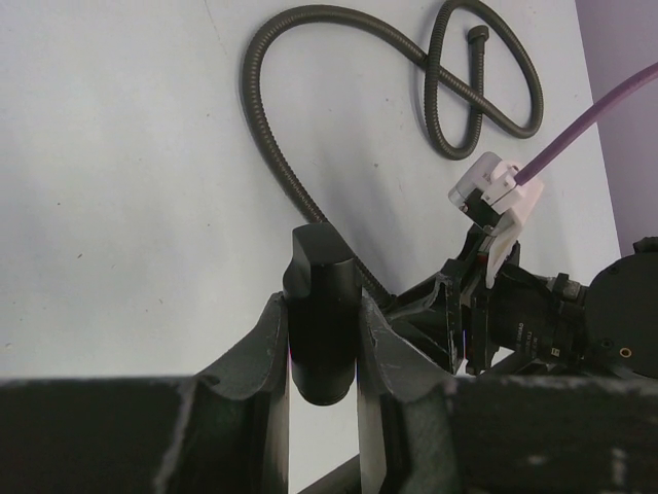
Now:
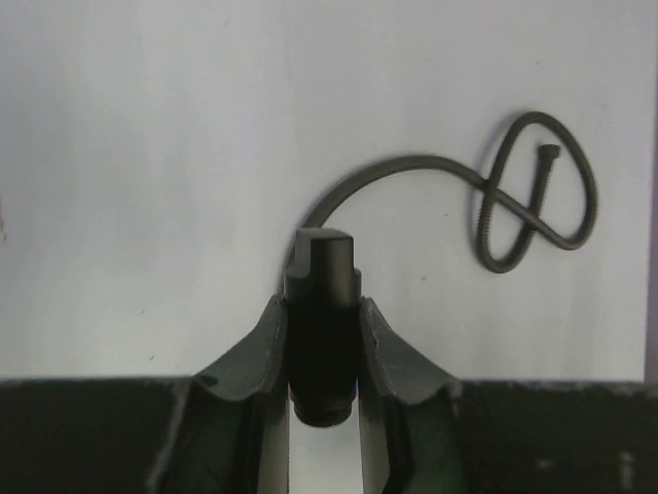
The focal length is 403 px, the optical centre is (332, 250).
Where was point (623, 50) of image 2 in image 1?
out of view
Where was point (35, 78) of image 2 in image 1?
out of view
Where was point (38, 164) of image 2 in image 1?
out of view
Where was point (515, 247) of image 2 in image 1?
[468, 132]
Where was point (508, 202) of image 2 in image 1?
[452, 81]
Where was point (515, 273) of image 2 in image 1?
[472, 159]
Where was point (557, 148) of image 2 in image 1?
[486, 29]
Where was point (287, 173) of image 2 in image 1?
[202, 47]
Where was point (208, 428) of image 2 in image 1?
on the gripper
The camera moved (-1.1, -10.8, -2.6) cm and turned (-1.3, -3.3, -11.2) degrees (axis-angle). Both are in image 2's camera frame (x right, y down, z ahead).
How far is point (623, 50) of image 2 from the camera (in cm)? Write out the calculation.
Same point in image 1: out of view, so can't triangulate
Depth by eye ≈ 59.0 cm
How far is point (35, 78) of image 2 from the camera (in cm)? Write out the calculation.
Same point in image 1: out of view, so can't triangulate
Depth by eye ≈ 22.9 cm
